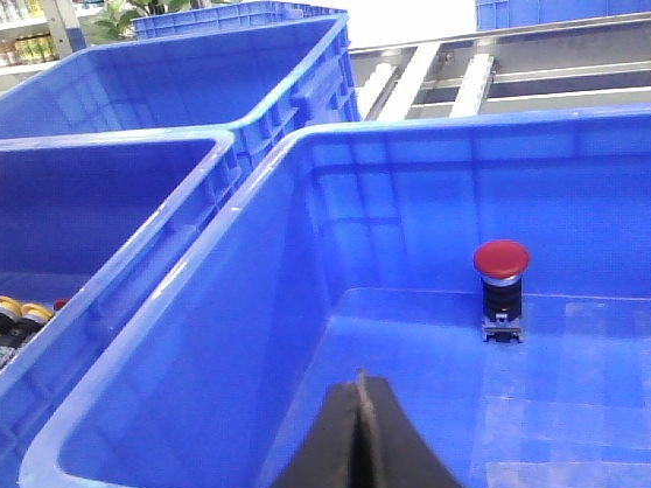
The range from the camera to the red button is 41.7 cm.
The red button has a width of 3.9 cm.
